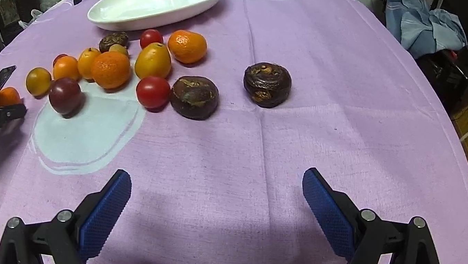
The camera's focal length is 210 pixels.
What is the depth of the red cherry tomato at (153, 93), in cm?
18.5
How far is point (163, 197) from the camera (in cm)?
13.2
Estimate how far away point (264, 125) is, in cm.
16.8
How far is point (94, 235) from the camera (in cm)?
6.3
